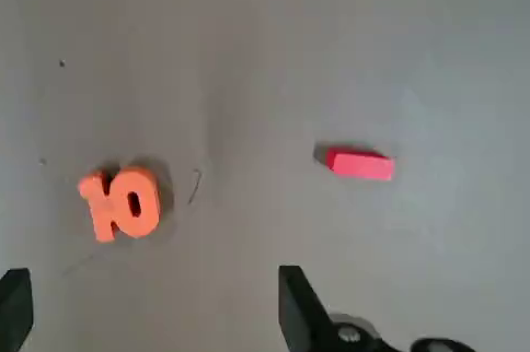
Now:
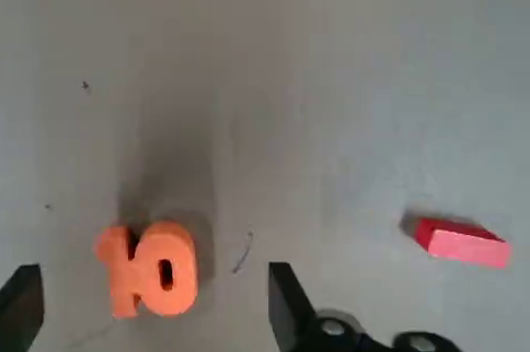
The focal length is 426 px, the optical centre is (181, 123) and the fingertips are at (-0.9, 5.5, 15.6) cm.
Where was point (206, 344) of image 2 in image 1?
[172, 260]
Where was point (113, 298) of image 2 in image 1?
[95, 226]
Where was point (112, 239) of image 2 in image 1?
[92, 180]
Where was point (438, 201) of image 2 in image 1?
[341, 134]
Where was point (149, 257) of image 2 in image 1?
[121, 192]
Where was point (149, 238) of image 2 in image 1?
[120, 177]
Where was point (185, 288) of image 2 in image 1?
[150, 213]
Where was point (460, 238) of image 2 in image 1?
[357, 160]
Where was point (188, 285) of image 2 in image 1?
[152, 211]
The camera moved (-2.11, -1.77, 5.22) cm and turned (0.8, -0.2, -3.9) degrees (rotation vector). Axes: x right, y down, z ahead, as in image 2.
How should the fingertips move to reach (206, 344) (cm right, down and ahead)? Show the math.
Same point in image 1: (172, 260)
Lens distortion: small
Corrected for the turn = (172, 260) rotated by (-0.8, 0.2, 3.9) degrees = (164, 266)
Shift in y = 266 − 344 = -78 px
Pixels from centre = 266 − 123 = 143 px
Depth = (focal length × move down − pixels from centre × move ahead) ÷ shift = (426 × (-1.77) − 143 × 5.22) ÷ (-78) = (-754.02 − 746.46) ÷ (-78) = -1500.48 ÷ (-78) = 19.2 cm
Right of the camera = (x − centre x) × depth ÷ focal length = (206 − 181) × 19.2 ÷ 426 = 1.1 cm
Down from the camera = (y − centre y) × depth ÷ focal length = (344 − 123) × 19.2 ÷ 426 = 10.0 cm
Offset = (right, down, depth) − fingertips = (1.1, 10.0, 19.2) − (-0.9, 5.5, 15.6) = (2.0, 4.5, 3.6) cm
Between the fingers? no
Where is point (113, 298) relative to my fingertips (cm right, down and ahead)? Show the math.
Same point in image 1: (95, 226)
Lens distortion: small
Corrected for the turn = (95, 226) rotated by (-0.8, 0.2, 3.9) degrees = (89, 226)
Shift in y = 226 − 298 = -72 px
Pixels from centre = 226 − 123 = 103 px
Depth = (focal length × move down − pixels from centre × move ahead) ÷ shift = (426 × (-1.77) − 103 × 5.22) ÷ (-72) = (-754.02 − 537.66) ÷ (-72) = -1291.68 ÷ (-72) = 17.9 cm
Right of the camera ≈ -2.9 cm
Down from the camera ≈ 7.5 cm
Offset = (right, down, depth) − fingertips = (-2.9, 7.5, 17.9) − (-0.9, 5.5, 15.6) = (-2.0, 2.0, 2.3) cm
Between the fingers? no
